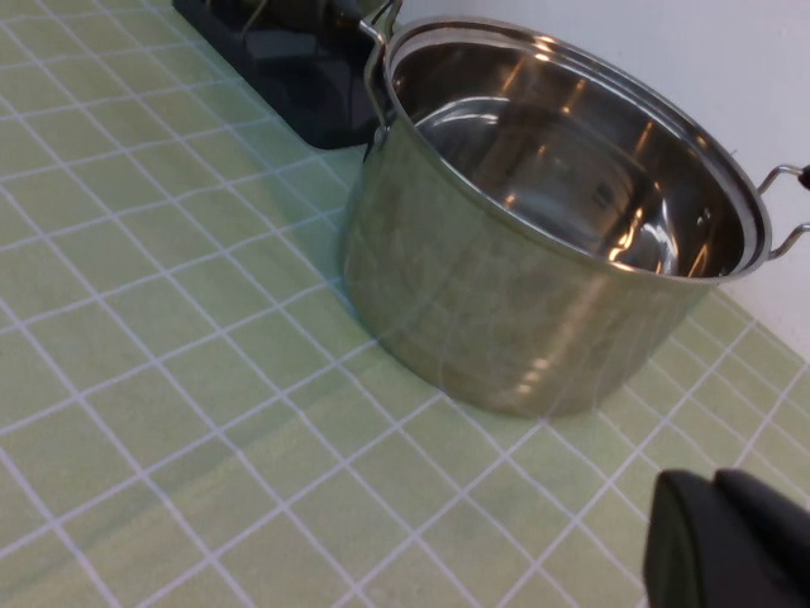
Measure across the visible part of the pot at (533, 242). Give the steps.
True size ≈ 21.1 cm
Edge pixels: (357, 186), (753, 271)
Apparent size = √((753 - 357)² + (271 - 186)²) = 405 px
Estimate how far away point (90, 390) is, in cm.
34.6
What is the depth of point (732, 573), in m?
0.086
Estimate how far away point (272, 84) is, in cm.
55.1
